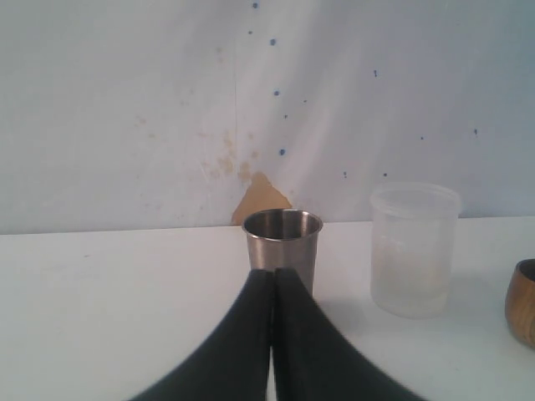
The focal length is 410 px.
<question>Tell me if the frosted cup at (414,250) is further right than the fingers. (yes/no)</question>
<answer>yes</answer>
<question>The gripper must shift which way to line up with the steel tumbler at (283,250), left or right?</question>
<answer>right</answer>
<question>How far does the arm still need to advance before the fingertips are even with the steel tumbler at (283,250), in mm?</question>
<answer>254</answer>
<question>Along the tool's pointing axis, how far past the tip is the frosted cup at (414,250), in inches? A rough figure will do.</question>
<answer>11</answer>
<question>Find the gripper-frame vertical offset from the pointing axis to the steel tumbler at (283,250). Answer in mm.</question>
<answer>down 132</answer>
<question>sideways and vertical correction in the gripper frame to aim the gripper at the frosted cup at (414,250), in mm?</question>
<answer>right 157 / down 152</answer>
